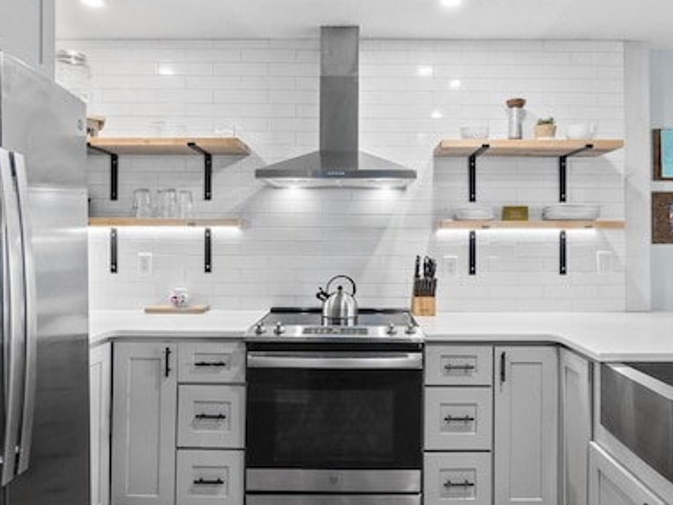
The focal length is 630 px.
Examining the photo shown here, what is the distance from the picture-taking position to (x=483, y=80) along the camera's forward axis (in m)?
3.48

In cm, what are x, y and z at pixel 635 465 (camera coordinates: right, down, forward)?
(98, 70, 199)

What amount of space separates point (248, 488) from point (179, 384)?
0.54 metres

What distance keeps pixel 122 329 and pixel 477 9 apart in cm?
224

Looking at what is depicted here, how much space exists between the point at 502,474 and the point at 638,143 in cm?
201

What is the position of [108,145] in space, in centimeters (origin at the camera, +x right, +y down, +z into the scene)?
(-116, -55, 328)

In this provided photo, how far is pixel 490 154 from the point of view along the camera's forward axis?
340 centimetres

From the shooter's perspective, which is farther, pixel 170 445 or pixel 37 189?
pixel 170 445

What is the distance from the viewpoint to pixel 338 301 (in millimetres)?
3012

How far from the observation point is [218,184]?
11.7 feet

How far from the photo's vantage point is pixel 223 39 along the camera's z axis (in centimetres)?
354

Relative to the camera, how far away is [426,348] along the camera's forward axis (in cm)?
277

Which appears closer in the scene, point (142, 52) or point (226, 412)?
point (226, 412)

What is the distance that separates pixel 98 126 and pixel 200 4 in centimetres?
86

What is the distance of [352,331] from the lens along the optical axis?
2.74 meters

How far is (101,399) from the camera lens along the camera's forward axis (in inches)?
108

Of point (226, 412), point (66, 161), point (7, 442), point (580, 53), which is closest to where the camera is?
point (7, 442)

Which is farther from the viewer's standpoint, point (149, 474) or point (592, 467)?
point (149, 474)

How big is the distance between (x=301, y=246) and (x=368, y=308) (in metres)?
0.51

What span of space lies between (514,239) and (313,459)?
65.5 inches

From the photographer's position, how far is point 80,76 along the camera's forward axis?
123 inches

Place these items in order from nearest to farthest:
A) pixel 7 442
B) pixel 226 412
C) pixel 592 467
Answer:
1. pixel 7 442
2. pixel 592 467
3. pixel 226 412

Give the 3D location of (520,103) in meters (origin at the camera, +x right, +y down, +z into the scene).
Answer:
(0.97, -0.78, 3.23)
